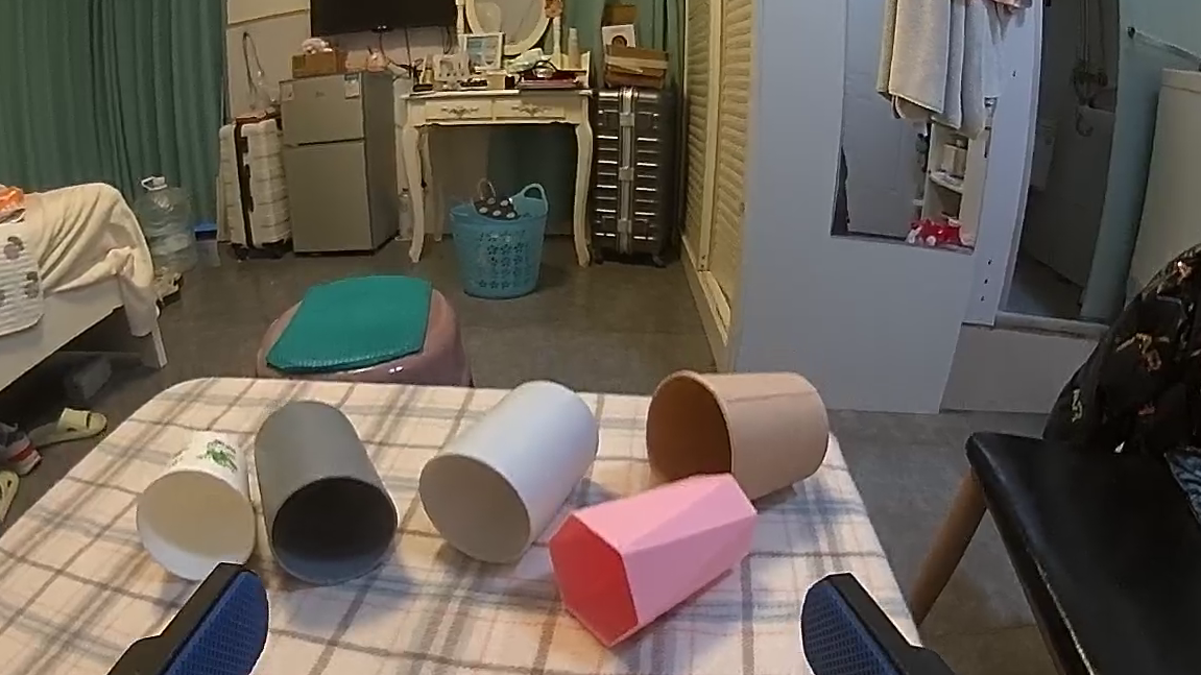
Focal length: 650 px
Q: From the camera's view, which way should the pink faceted cup seen at 649,557 be slid if it is meant to get closer to the grey plastic cylindrical cup seen at 322,505 sideways: right or left?
A: left
Q: Suppose the camera were aimed squarely at the grey plastic cylindrical cup seen at 322,505. Which way, left or right, should it pan to center the pink faceted cup seen at 649,557?
A: right
Q: In a mirrored copy of this image, which would be further left, the plain white cylindrical cup seen at 508,484 or the tan cup seen at 738,437?
A: the tan cup
Q: Which direction, as seen by the camera, would carry the tan cup seen at 738,437 away from the plain white cylindrical cup seen at 508,484 rather than toward it: left or right?
A: right
